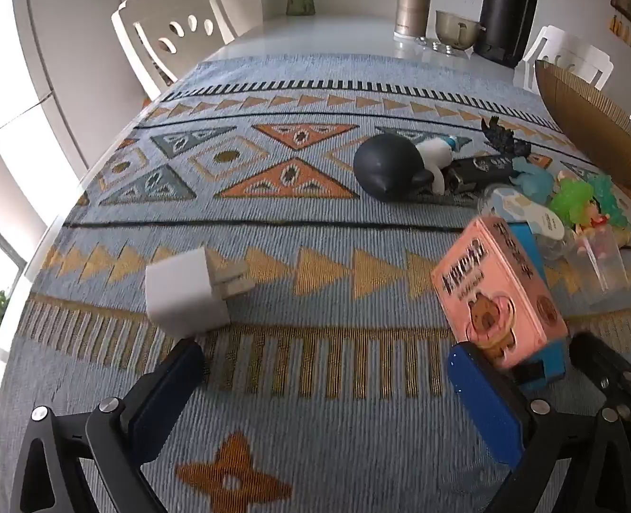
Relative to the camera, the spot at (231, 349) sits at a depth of 113 mm.
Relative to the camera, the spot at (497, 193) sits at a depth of 145 mm.
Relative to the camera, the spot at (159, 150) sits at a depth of 205 mm.
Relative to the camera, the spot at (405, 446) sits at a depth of 89 mm.
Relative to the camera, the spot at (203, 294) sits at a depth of 100 mm.
